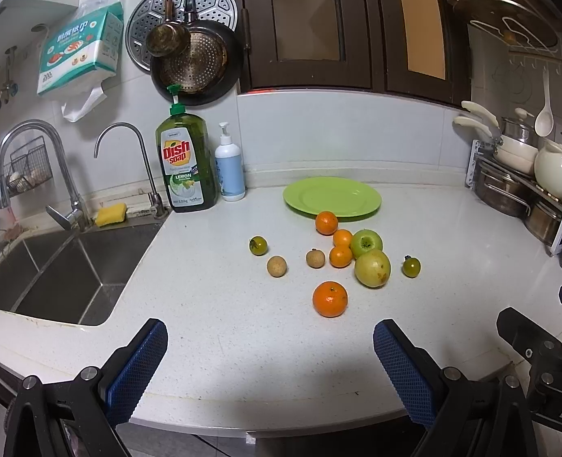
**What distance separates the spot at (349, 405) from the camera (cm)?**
18.4

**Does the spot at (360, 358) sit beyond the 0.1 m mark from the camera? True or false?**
true

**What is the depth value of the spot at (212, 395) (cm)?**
19.6

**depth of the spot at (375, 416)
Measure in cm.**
17.0

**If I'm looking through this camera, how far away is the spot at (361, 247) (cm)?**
34.5

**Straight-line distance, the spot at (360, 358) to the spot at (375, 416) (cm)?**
7.0

